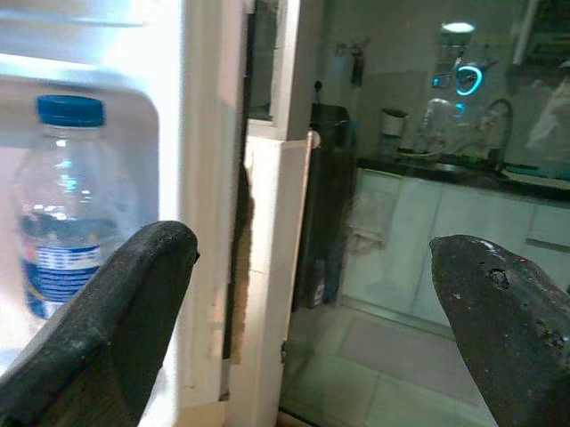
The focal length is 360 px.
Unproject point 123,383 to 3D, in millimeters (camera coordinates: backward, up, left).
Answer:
(-63, -30, 28)

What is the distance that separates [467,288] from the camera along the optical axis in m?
0.08

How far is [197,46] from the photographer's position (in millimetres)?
171

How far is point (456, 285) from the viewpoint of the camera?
3.45 inches

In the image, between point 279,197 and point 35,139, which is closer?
point 35,139

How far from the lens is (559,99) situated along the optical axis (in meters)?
0.91

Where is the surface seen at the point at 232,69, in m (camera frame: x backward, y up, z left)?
(-0.199, 0.078, 0.029)

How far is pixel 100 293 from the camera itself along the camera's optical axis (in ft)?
0.21

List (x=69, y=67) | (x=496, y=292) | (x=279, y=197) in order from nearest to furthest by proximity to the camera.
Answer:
1. (x=496, y=292)
2. (x=69, y=67)
3. (x=279, y=197)

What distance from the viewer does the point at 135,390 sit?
68mm

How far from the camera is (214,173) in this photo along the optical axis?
206mm

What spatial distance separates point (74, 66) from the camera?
162 mm

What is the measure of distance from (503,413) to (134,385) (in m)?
0.07

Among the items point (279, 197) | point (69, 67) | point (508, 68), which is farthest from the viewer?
point (508, 68)

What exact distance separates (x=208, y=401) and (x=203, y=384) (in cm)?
2.5

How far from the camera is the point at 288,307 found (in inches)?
31.95

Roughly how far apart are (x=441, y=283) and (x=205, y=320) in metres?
0.17

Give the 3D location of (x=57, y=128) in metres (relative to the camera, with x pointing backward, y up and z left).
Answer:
(-0.169, 0.039, 0.107)

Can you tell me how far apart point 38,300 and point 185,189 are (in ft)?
0.29

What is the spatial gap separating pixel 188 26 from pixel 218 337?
0.649 feet

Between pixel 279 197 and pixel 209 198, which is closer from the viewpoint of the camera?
pixel 209 198

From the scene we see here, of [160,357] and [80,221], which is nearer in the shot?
[160,357]
